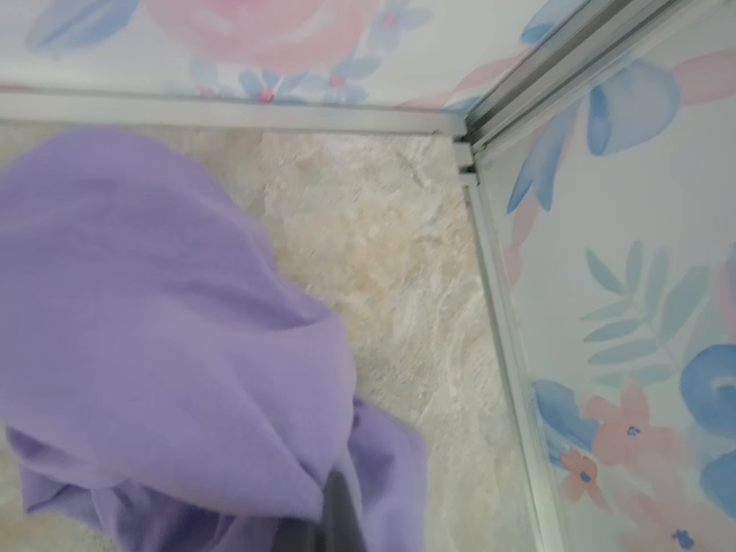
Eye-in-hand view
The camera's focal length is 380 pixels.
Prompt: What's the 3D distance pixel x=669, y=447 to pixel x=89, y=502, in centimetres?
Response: 37.4 centimetres

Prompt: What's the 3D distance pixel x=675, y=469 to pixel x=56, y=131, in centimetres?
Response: 46.9 centimetres

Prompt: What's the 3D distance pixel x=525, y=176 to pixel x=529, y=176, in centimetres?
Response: 0.5 centimetres

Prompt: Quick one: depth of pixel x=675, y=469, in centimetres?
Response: 29.8 centimetres

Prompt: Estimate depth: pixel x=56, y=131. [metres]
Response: 0.220 metres

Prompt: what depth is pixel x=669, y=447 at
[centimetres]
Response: 30.0 centimetres

